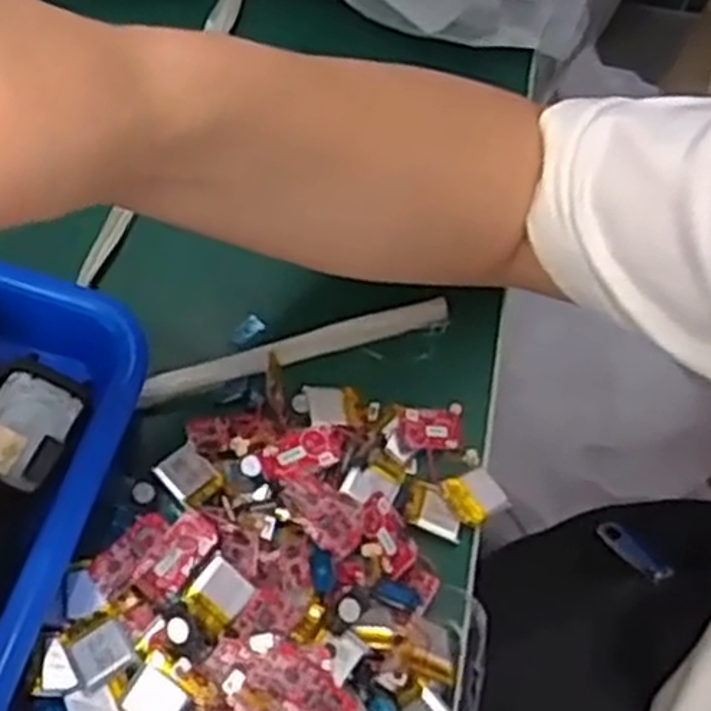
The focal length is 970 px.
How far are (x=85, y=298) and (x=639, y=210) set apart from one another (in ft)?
0.614

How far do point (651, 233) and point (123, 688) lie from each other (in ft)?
0.691

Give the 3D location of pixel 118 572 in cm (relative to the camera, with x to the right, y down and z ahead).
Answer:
(-7.6, 6.8, 31.1)

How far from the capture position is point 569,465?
75.2 centimetres

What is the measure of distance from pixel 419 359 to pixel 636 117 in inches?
4.96

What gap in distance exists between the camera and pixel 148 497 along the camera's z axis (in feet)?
1.095

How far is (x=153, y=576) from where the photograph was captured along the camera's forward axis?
12.30 inches

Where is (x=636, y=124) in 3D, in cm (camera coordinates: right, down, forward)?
(9.1, -7.6, 32.3)

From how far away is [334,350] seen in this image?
1.262ft

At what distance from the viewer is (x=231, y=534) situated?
31.8cm

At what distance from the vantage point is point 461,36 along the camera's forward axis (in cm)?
46.1

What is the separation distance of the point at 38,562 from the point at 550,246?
0.668 feet

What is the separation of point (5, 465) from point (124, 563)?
0.053 metres

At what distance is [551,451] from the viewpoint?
75.6 cm

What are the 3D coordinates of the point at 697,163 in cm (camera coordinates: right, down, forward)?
(10.2, -5.9, 30.1)

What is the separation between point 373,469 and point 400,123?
12.4 cm

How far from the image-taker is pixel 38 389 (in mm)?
328

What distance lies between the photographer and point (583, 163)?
1.054ft
